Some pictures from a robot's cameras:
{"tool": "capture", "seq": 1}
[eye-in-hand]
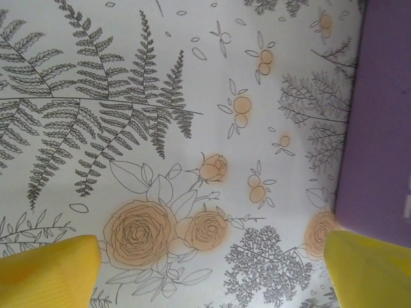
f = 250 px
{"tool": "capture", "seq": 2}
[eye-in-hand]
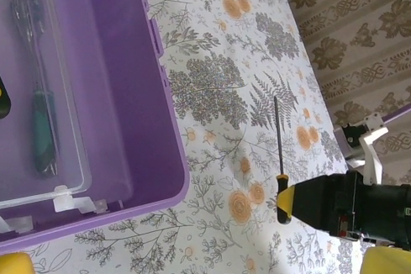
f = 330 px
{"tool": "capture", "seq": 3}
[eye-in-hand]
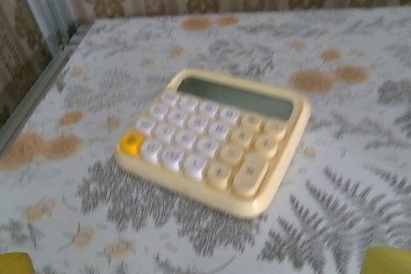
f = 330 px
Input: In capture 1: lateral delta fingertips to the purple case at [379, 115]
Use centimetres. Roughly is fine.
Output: right: 12
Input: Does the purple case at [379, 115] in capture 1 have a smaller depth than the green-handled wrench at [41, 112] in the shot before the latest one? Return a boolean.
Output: True
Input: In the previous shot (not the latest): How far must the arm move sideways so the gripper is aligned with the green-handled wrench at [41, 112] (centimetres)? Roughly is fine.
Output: left: 11
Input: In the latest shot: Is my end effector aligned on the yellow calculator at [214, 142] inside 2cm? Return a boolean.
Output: False
